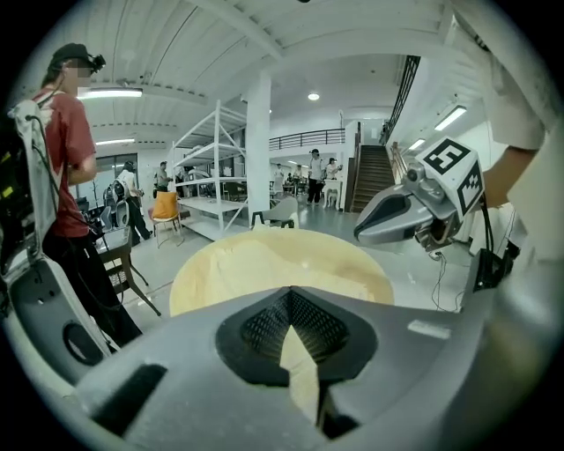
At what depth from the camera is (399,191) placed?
172 mm

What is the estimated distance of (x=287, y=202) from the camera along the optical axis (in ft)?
4.69

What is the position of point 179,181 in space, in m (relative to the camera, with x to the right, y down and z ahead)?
(-4.293, -1.662, 4.316)

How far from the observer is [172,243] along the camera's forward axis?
191.3cm

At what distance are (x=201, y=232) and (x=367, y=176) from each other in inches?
179.12

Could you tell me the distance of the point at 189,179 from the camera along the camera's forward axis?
88.29 inches

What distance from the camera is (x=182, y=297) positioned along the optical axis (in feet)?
0.74

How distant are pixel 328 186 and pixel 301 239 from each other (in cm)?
309.8

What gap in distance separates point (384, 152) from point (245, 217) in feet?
18.59

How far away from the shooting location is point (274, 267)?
34.5 centimetres

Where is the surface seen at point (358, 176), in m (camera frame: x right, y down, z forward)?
(2.212, -1.464, 3.727)

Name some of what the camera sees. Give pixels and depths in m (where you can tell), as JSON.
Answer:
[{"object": "red shirt", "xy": [66, 151]}, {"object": "pants", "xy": [291, 265], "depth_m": 0.356}]

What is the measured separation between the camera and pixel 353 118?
5398 millimetres

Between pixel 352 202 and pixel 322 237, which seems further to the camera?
pixel 352 202

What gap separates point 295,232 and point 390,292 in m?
0.43

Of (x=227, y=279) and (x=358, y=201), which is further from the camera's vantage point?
(x=358, y=201)

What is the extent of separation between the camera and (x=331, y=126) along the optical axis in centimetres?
584.9

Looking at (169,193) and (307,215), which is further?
(307,215)
